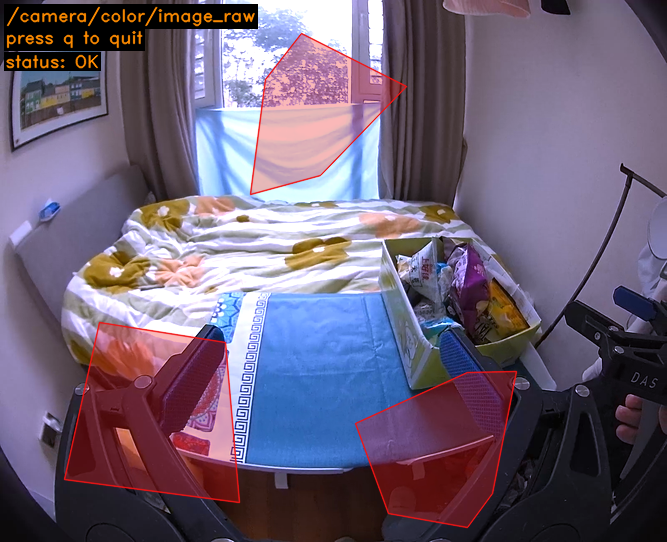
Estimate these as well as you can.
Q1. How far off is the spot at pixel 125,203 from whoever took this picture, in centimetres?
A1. 109.0 cm, roughly.

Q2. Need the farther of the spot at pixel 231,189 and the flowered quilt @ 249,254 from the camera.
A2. The spot at pixel 231,189 is the more distant one.

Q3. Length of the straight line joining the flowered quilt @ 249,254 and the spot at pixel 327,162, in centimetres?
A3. Estimated: 84.4 cm.

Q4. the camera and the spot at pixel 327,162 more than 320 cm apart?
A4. no

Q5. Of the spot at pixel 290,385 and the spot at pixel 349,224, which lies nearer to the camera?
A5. The closer one is the spot at pixel 290,385.

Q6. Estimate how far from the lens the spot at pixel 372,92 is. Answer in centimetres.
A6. 139.3 cm.

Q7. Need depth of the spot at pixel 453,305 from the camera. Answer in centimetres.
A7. Approximately 43.0 cm.

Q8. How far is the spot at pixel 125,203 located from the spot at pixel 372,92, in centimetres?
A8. About 165.2 cm.

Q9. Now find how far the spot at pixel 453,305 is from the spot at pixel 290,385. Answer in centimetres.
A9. Roughly 33.2 cm in a straight line.

